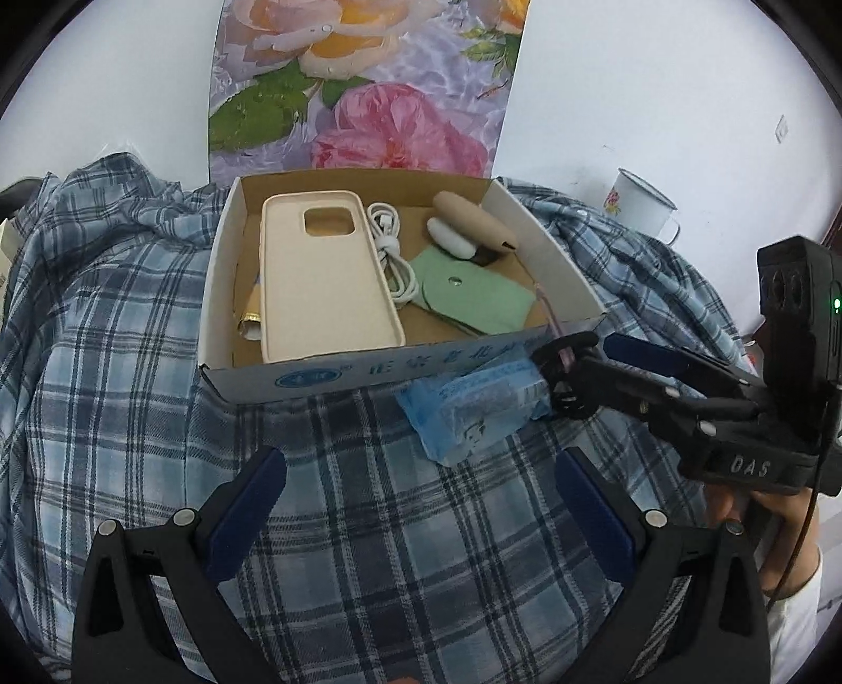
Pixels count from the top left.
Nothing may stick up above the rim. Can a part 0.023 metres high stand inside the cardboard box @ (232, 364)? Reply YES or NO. YES
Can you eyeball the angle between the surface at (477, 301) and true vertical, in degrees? 89
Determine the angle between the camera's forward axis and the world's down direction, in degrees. 40
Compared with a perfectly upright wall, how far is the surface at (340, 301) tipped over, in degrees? 85
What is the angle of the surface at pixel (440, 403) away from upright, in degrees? 57
